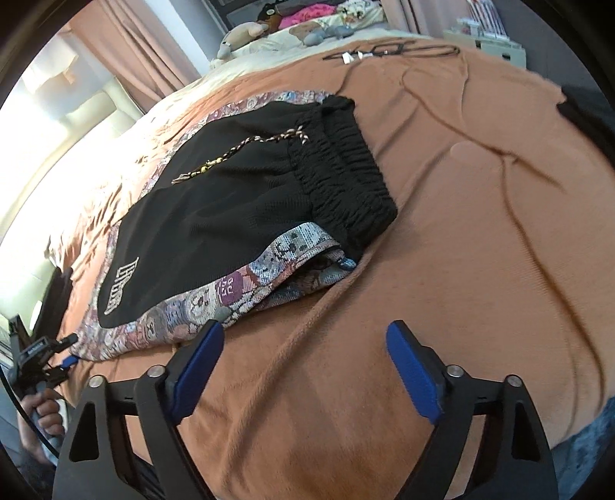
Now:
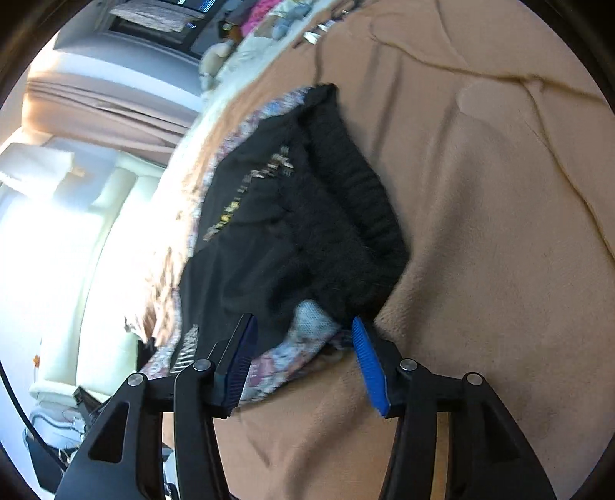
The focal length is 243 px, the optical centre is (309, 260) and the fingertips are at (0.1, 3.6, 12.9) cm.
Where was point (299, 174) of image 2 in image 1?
[315, 144]
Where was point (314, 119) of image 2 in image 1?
[331, 116]
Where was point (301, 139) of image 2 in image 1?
[318, 124]
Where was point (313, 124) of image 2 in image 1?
[330, 119]
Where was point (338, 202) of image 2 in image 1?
[349, 170]
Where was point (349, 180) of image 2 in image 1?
[355, 164]
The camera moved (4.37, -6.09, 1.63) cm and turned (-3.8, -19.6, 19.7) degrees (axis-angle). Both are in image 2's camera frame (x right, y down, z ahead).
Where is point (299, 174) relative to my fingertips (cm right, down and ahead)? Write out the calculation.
In image 1: (315, 144)
Lens distortion: too large to triangulate
Depth by eye ≈ 19.7 cm
Right of the camera ≈ -0.8 cm
Down from the camera ≈ -7.3 cm
Offset = (right, down, depth) − fingertips = (-0.8, -7.3, 19.7) − (0.1, 3.6, 12.9) = (-0.9, -10.9, 6.8) cm
Between the fingers? no
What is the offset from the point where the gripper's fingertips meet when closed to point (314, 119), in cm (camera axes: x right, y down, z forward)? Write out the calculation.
In image 1: (331, 116)
Lens distortion: too large to triangulate
Depth by eye ≈ 22.1 cm
Right of the camera ≈ 0.5 cm
Down from the camera ≈ -14.6 cm
Offset = (right, down, depth) − fingertips = (0.5, -14.6, 22.1) − (0.1, 3.6, 12.9) = (0.4, -18.2, 9.2) cm
Between the fingers? no
